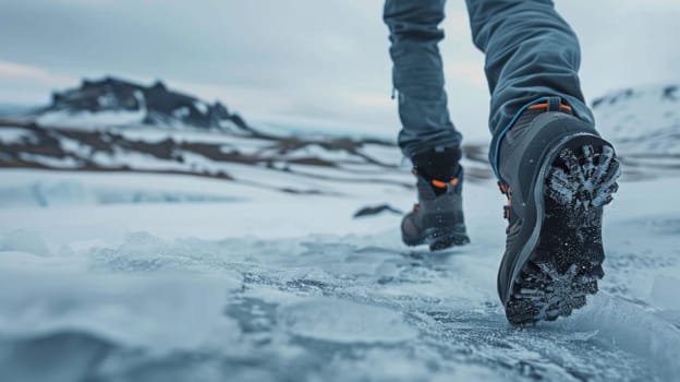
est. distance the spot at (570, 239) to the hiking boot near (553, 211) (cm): 3.8
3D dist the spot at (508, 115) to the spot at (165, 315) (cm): 54.2
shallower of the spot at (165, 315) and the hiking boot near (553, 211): spot at (165, 315)
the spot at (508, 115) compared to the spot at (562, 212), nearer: spot at (562, 212)
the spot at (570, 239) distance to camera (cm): 69.1
